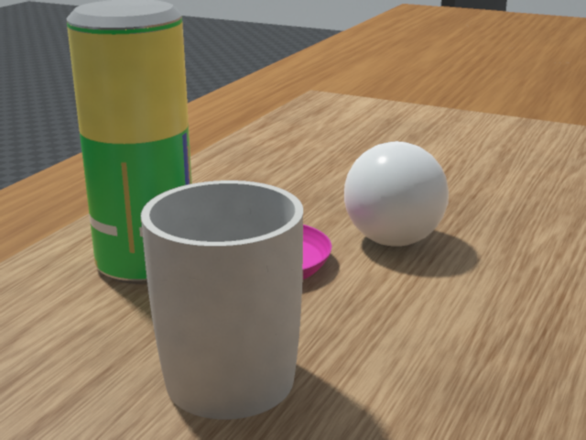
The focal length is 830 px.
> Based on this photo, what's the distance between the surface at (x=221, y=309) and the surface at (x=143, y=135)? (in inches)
5 inches
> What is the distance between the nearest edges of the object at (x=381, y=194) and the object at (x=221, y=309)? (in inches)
4 inches
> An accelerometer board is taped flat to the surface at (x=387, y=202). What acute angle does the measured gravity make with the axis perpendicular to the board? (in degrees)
77 deg
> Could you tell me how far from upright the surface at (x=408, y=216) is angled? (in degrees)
1 deg
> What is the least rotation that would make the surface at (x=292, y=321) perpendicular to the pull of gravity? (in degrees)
87 deg
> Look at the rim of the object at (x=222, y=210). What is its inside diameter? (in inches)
2 inches
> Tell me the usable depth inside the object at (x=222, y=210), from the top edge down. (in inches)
3 inches
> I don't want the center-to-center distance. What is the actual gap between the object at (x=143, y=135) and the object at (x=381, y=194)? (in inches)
3 inches
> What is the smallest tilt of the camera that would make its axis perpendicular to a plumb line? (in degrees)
24 deg
